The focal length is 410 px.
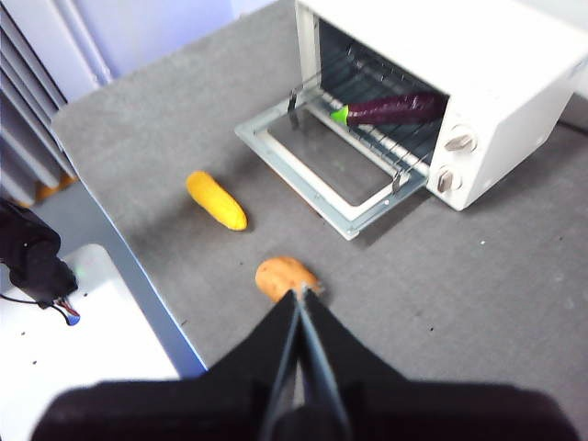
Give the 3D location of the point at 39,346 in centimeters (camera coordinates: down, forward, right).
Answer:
(17.0, 55.1, -34.7)

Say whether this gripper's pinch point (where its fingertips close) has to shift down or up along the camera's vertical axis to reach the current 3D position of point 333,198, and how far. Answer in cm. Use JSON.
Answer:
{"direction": "up", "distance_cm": 5.6}

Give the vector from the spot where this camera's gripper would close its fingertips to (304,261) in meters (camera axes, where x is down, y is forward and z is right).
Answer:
(0.036, 0.470, 0.005)

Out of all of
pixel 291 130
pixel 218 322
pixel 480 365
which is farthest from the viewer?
pixel 291 130

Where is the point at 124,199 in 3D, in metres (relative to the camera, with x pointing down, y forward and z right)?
(-0.032, 0.683, -0.291)

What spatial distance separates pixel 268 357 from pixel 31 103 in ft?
5.401

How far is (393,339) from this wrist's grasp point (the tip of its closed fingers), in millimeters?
435

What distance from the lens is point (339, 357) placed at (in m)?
0.088

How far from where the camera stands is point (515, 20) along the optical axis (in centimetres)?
54.8

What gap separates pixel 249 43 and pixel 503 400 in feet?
3.077

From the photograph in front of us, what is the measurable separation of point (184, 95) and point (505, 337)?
69.0 centimetres

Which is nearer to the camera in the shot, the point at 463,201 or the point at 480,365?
the point at 480,365

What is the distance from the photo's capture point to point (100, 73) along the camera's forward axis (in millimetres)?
1457

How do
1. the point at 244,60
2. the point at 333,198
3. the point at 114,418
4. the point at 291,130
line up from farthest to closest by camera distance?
1. the point at 244,60
2. the point at 291,130
3. the point at 333,198
4. the point at 114,418

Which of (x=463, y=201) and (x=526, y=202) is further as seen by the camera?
(x=526, y=202)

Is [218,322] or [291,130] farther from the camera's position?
[291,130]

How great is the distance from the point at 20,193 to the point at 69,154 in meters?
1.034

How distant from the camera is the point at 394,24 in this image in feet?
1.833

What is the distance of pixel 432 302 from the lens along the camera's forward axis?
55.6 cm

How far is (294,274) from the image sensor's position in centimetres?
53.5

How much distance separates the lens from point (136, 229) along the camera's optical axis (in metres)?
0.650

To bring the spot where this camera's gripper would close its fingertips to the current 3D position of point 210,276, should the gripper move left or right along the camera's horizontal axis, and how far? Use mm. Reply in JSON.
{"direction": "left", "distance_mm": 131}

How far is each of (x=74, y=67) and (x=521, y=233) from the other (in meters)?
1.438

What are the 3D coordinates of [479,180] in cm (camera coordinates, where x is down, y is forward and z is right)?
(-5.2, 55.4, 23.7)

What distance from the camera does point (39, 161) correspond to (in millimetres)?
1555

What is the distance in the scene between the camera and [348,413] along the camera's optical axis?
0.068 m

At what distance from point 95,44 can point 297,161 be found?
1108 millimetres
